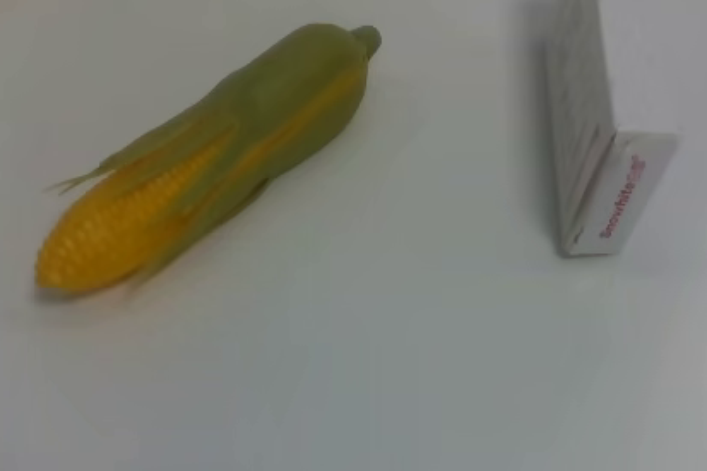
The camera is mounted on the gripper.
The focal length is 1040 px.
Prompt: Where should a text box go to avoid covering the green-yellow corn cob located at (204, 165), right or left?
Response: right

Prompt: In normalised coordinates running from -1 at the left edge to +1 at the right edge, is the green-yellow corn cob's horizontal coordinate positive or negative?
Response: negative

